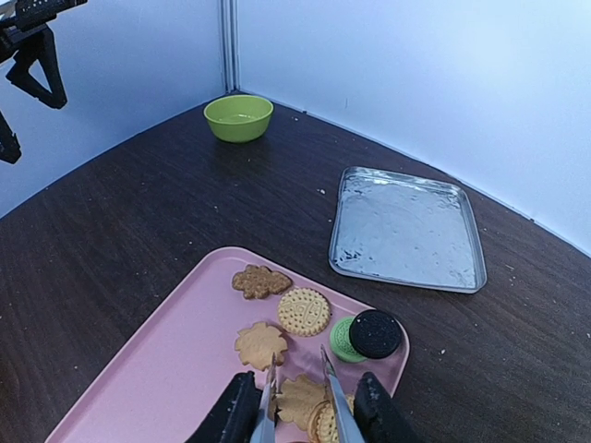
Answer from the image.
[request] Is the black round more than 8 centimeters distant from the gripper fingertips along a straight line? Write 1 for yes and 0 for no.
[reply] 1
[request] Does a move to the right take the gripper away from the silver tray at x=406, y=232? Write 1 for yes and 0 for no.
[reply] 0
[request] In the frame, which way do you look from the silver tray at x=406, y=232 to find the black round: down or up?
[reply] down
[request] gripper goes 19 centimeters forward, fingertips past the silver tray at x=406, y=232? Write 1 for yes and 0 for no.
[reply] 0
